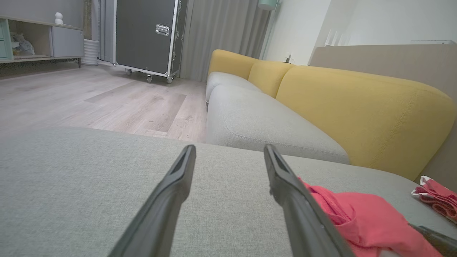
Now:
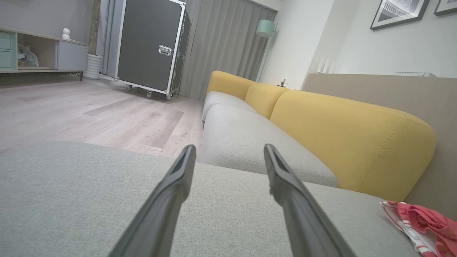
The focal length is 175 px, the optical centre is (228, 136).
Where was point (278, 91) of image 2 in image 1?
[284, 67]
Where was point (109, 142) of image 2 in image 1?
[113, 128]
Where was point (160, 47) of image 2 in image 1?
[157, 26]
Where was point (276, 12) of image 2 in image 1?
out of view
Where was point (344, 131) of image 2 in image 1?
[357, 106]
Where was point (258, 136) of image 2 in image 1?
[265, 114]
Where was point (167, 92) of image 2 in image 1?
[167, 75]
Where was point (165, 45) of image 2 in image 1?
[162, 24]
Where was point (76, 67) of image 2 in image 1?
[73, 54]
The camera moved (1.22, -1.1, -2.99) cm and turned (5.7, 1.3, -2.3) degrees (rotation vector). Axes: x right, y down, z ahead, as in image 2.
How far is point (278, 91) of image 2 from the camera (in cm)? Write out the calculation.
Same point in image 1: (284, 67)
Lens distortion: small
With the camera's turn undone = (284, 67) rotated by (-5.7, -1.3, 2.3) degrees = (280, 89)
Shift in x = 280 - 278 = 2 px, too small to triangulate
Depth by eye: about 172.2 cm
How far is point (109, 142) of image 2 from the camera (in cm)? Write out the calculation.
Same point in image 1: (113, 128)
Lens distortion: small
With the camera's turn undone = (113, 128) rotated by (-5.7, -1.3, 2.3) degrees = (107, 141)
Shift in x = 107 - 109 = -2 px, too small to triangulate
Depth by eye: about 109.9 cm
